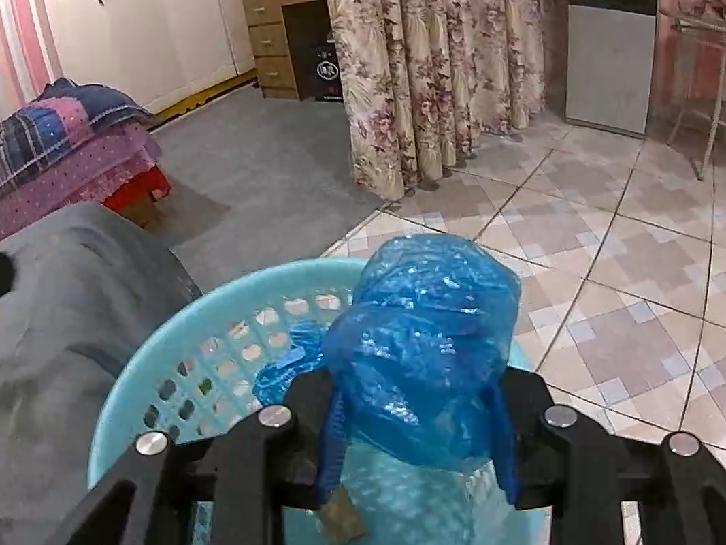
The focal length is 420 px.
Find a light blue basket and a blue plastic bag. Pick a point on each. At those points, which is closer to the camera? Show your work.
Light blue basket: pixel (446, 544), depth ≈ 29.1 cm
Blue plastic bag: pixel (415, 357), depth ≈ 8.8 cm
Depths: 8.8 < 29.1
Answer: blue plastic bag
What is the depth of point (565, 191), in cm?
123.1
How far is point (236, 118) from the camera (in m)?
2.17
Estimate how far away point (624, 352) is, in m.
0.74
